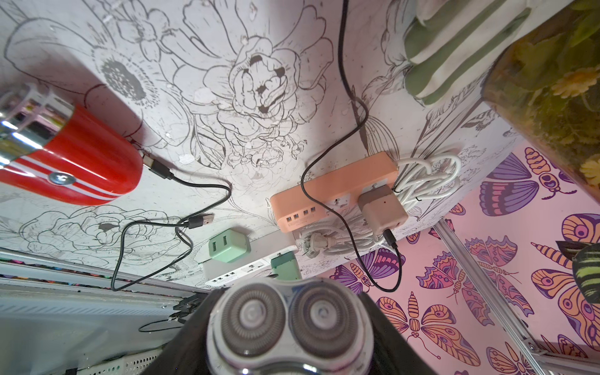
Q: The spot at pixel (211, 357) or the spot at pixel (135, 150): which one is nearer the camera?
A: spot at pixel (211, 357)
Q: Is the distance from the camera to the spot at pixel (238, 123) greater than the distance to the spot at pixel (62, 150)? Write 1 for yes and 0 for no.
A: 1
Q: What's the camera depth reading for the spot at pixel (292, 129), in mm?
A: 188
